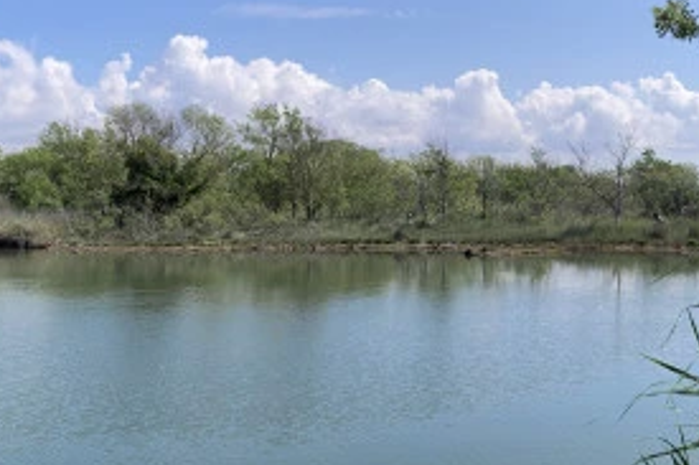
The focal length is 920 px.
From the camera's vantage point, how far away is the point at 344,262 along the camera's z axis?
29275mm

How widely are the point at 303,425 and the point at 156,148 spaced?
29.2 m

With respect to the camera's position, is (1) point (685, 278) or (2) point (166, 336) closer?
(2) point (166, 336)

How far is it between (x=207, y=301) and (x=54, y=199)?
81.8 feet

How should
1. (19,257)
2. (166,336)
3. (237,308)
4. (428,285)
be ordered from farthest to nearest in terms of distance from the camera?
(19,257), (428,285), (237,308), (166,336)

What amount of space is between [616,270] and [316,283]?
9.11 m

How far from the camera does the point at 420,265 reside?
93.3ft

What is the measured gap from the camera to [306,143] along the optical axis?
133 ft

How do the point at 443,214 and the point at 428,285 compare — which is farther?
the point at 443,214

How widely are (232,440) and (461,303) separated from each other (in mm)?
11216

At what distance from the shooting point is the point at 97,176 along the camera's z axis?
3768 centimetres

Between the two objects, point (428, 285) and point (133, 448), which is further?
point (428, 285)

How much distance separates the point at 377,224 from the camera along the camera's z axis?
36.4 m

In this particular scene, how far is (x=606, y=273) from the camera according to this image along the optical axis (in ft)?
87.0

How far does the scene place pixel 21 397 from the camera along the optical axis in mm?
9688

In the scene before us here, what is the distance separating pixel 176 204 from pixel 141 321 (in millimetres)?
21609

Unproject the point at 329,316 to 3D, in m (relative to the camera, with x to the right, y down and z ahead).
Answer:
(-0.40, 1.52, 16.87)

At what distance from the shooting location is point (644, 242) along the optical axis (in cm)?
3281

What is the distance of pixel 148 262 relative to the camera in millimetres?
28772

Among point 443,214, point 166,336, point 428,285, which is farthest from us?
point 443,214

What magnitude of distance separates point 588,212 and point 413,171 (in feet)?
26.4

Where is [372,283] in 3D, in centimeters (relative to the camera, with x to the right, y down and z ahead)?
(51, 125, 2298)

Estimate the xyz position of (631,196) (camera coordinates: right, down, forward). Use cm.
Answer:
(1149, -148, 3977)
